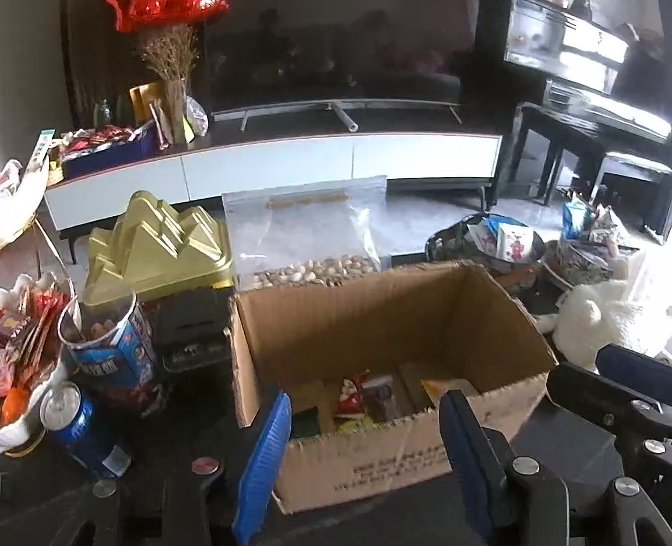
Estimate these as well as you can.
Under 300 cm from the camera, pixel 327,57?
Yes
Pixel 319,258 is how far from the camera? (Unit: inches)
The depth is 18.6 in.
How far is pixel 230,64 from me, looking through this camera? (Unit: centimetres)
It's roughly 125.4 cm from the lens.
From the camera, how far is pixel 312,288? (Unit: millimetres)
I'd estimate 305 mm.
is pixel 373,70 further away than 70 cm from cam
Yes
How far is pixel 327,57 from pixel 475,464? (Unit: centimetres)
Approximately 158.6 cm.
